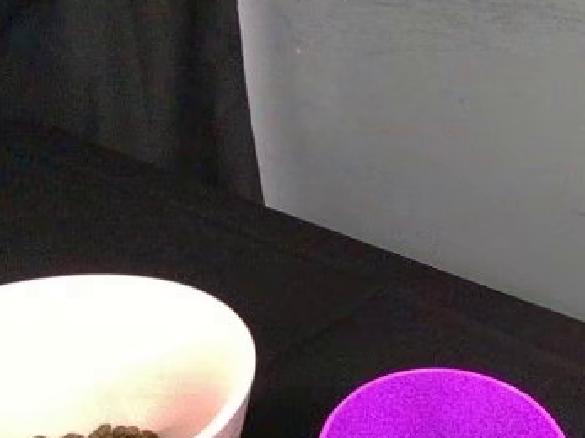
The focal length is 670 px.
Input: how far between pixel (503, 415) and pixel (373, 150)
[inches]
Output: 27.7
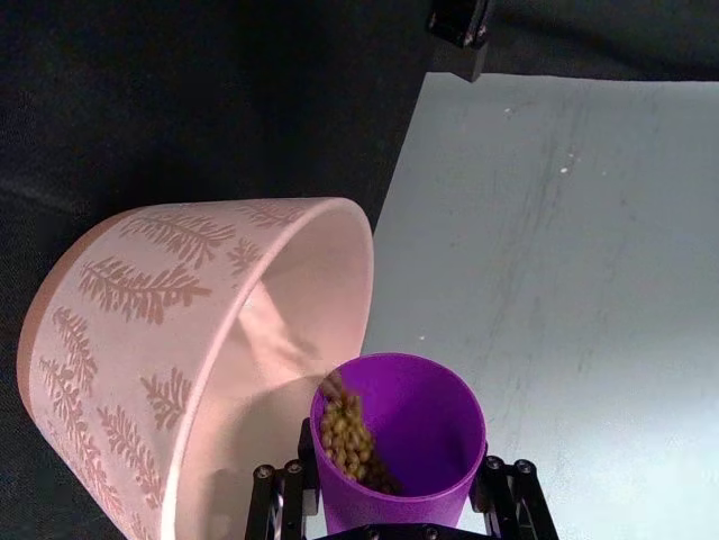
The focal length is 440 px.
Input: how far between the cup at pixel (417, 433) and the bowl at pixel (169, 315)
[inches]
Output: 3.9
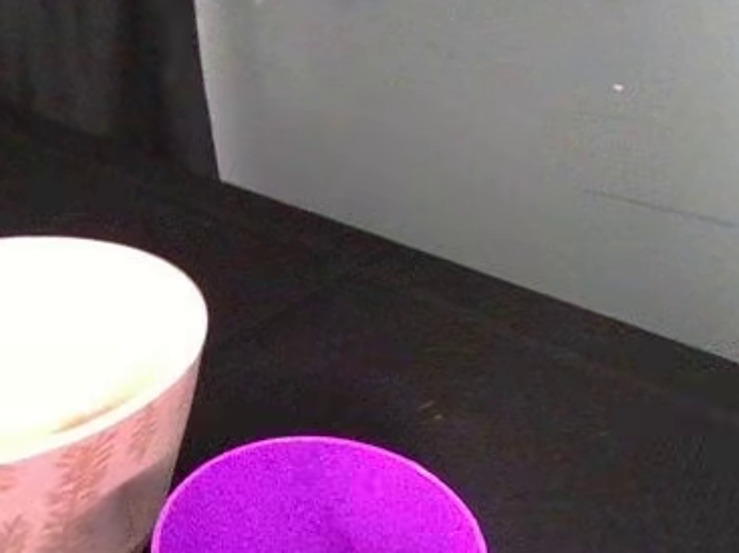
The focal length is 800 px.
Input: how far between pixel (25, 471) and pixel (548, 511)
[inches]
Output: 7.4
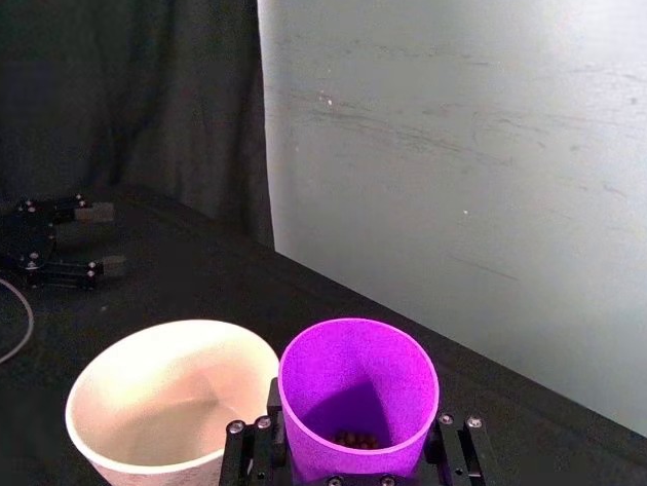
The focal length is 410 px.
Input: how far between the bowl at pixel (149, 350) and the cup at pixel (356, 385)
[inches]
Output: 8.2
